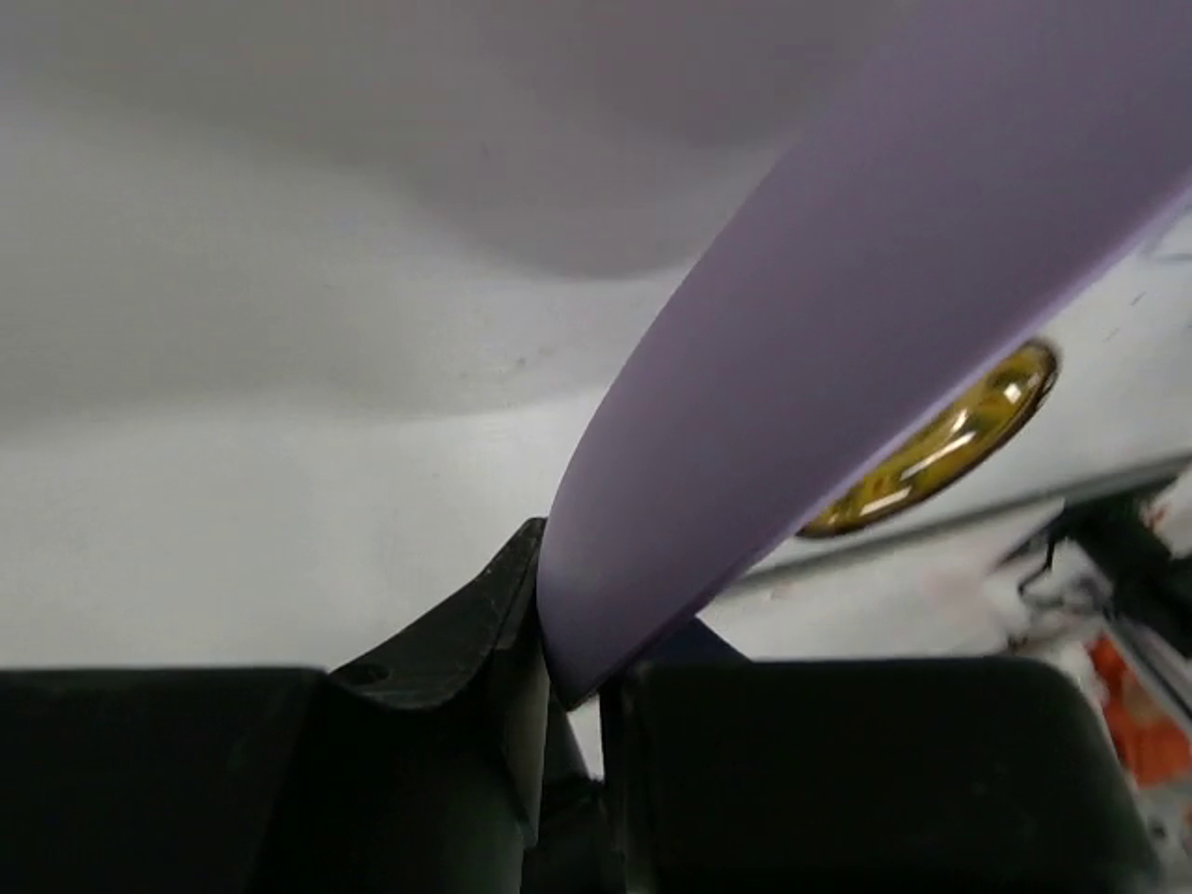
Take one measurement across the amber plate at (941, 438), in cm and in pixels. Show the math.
True span ~ 14.3 cm
Edge pixels: (845, 534), (1059, 356)
Apparent span = sqrt((1059 - 845)**2 + (534 - 356)**2) = 278 px
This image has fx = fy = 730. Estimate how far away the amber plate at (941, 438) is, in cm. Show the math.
Depth = focal length * true span / apparent span = 730 * 14.3 / 278 = 37.6 cm
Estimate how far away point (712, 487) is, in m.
0.073
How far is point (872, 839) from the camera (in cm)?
2.9
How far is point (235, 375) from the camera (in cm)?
18.8
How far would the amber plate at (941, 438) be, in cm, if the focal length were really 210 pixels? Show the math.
Depth = focal length * true span / apparent span = 210 * 14.3 / 278 = 10.8 cm
